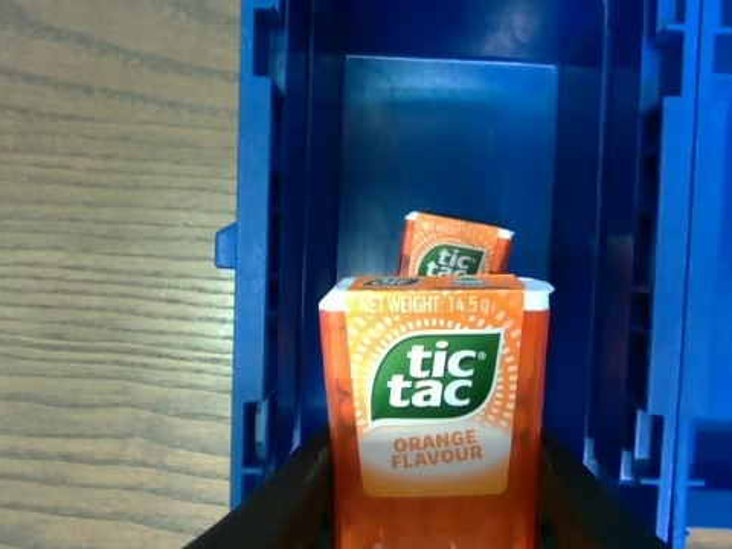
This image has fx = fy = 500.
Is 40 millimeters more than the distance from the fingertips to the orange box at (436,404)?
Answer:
Yes
